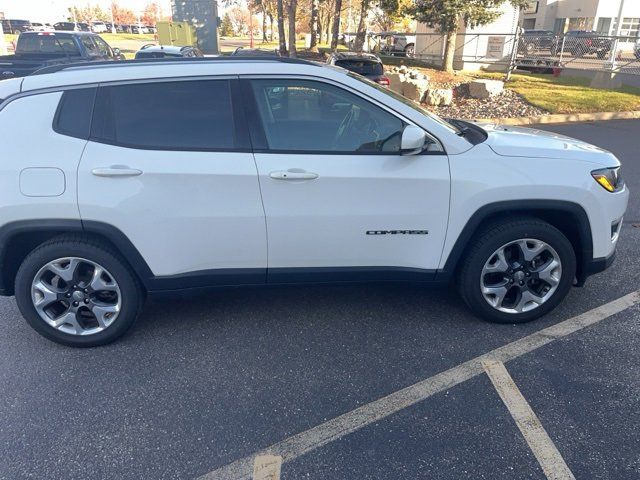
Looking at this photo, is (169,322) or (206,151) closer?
(206,151)

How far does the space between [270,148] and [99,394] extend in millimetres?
1744

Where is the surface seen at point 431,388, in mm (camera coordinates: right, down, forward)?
(637, 849, 2779)

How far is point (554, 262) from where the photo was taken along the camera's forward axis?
10.9 ft

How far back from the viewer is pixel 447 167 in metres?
3.04

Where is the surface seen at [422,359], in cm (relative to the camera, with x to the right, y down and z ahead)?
(64, 75, 305)

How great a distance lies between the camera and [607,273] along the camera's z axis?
4168mm

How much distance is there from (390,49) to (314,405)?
30.0 metres

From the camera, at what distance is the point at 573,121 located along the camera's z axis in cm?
1232

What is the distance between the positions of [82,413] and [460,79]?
60.5 feet

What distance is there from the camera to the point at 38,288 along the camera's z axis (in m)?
3.06

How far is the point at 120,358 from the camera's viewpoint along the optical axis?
3.10 meters

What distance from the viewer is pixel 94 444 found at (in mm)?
2412

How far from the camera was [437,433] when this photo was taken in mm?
2453

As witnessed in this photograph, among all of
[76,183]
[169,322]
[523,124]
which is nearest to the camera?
[76,183]

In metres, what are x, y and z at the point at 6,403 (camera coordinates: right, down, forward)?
(-1.74, 0.90, 2.69)

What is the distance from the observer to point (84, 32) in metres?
12.3

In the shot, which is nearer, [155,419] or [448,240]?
[155,419]

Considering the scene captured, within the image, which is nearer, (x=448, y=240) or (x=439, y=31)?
(x=448, y=240)

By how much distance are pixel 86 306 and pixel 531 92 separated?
50.0ft

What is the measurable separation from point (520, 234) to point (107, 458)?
107 inches

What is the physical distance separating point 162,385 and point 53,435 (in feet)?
1.93

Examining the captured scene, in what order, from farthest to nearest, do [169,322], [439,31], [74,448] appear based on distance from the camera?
[439,31], [169,322], [74,448]
